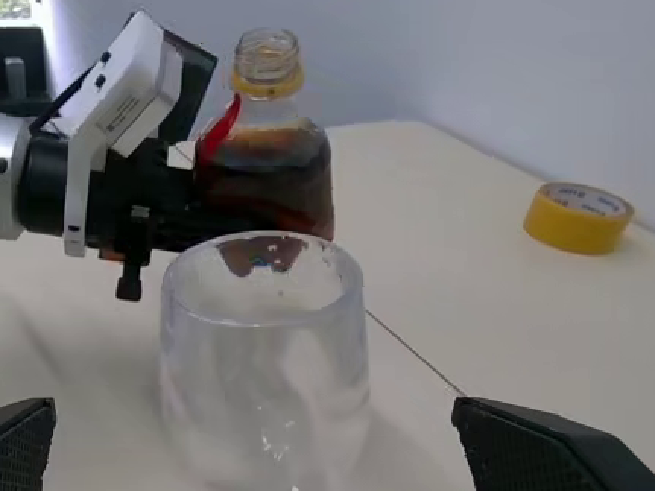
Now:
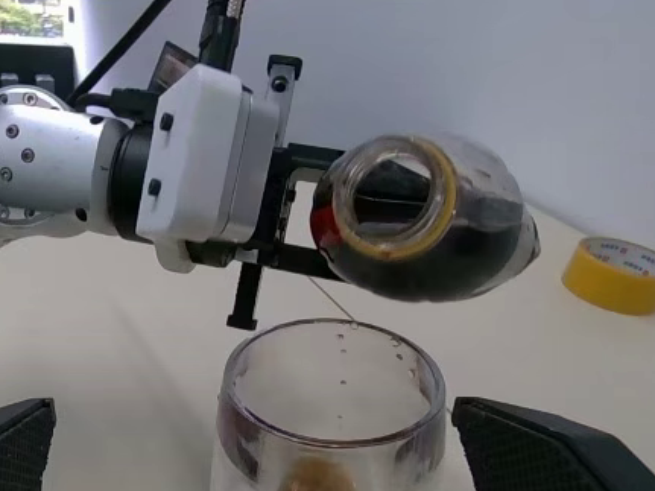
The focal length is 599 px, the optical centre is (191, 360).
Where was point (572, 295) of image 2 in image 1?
[533, 240]
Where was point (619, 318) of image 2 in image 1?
[576, 258]
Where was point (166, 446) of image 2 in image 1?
[138, 391]
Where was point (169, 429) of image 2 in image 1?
[140, 376]
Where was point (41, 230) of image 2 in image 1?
moved
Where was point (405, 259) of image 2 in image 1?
moved
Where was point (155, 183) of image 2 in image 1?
moved
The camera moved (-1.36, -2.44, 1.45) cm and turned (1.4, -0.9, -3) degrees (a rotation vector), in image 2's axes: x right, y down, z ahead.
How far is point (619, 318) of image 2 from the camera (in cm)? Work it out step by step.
Same point in image 1: (576, 258)
Lens distortion: too large to triangulate
Depth ≈ 51.7 cm
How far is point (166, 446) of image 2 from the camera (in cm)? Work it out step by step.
Same point in image 1: (138, 391)
Lens distortion: small
Without the rotation = (138, 391) rotated by (-1.4, 0.9, 3) degrees = (145, 403)
Disparity in y = 403 - 446 = -43 px
Pixels from centre = 403 - 360 = 43 px
Depth = (focal length · move down - pixels from centre · move ahead) / disparity = (599 · (-2.44) - 43 · 1.45) / (-43) = (-1461.56 - 62.35) / (-43) = -1523.91 / (-43) = 35.4 cm
